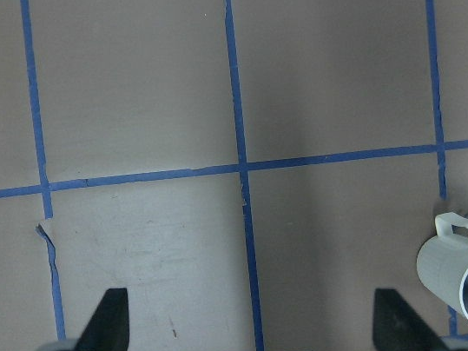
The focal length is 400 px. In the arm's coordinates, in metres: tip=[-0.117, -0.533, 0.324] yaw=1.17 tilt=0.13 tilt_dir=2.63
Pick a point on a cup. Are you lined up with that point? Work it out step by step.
Cup: at (461, 270)
Spot straight below the gripper: (226, 204)
Gap right in the picture ≈ 0.233 m
Gap up in the picture ≈ -0.063 m
Picture right, in the arm's axes = (cos(yaw), sin(yaw)) = (cos(1.17), sin(1.17)) = (0.390, 0.921)
Picture up, in the arm's axes = (-sin(yaw), cos(yaw)) = (-0.921, 0.390)
Move = gap right × picture right + gap up × picture up = 0.233 × (0.390, 0.921) + (-0.063) × (-0.921, 0.390) = (0.149, 0.190) m
Goal = tip + move = (-0.117, -0.533) + (0.149, 0.190) = (0.032, -0.343) m
Distance to move = √(0.149² + 0.190²) = 0.241 m
Lined up (within 0.02 m)? 0.241 ≥ 0.02, so no
